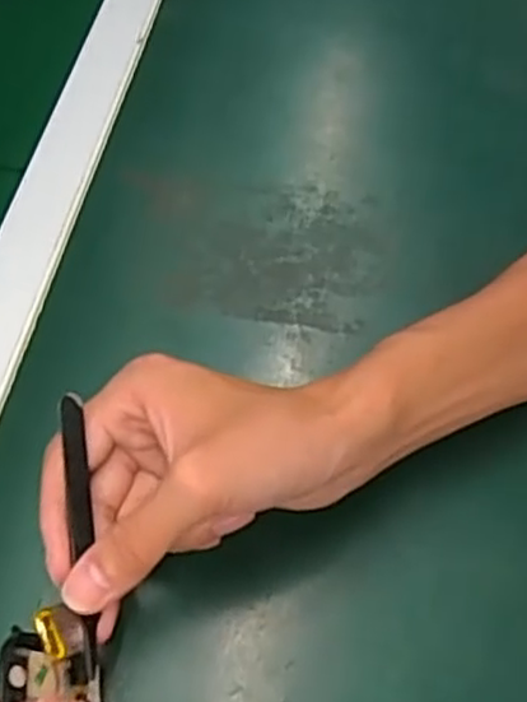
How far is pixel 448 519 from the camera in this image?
408mm

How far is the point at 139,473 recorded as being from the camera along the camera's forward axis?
36.9cm

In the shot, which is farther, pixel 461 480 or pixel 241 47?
pixel 241 47

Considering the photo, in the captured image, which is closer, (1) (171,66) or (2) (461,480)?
(2) (461,480)

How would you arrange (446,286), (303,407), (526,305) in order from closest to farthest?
(303,407), (526,305), (446,286)

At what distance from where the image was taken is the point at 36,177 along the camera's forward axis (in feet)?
1.615

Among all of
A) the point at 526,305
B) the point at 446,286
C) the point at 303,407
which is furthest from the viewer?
the point at 446,286

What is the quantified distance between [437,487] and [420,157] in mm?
225

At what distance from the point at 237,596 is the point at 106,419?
0.104 m

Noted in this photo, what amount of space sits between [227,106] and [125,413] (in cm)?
27.1

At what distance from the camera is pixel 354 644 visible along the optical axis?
1.261 feet

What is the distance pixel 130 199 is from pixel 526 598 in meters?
0.296

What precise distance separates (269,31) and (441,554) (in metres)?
0.375

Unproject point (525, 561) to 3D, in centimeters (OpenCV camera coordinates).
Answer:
(11.8, 9.3, 39.9)

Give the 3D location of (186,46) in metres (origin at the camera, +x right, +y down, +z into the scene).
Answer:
(-0.055, -0.216, 0.573)

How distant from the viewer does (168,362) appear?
1.162 feet

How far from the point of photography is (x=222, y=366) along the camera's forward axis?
17.60 inches

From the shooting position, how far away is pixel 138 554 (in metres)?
0.326

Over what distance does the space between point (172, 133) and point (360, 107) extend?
130mm

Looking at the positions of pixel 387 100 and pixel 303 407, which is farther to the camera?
pixel 387 100

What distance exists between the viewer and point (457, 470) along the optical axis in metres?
0.418

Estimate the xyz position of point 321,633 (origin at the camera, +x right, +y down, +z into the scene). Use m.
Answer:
(0.025, 0.121, 0.386)

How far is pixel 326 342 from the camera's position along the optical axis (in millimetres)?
454
